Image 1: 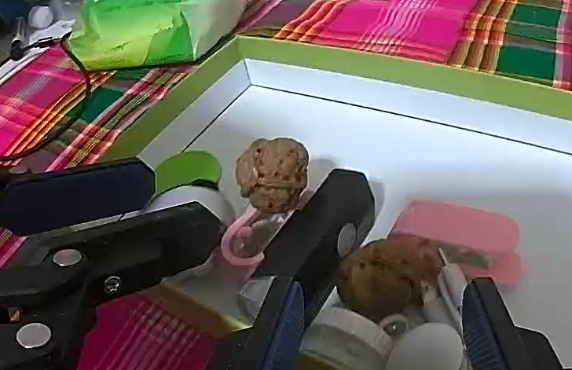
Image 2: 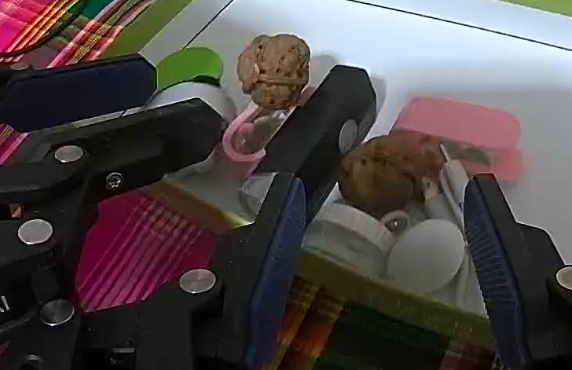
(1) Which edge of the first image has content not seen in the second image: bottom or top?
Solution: top
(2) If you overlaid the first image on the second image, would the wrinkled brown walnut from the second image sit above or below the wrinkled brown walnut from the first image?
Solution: above
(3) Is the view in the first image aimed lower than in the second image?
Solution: no
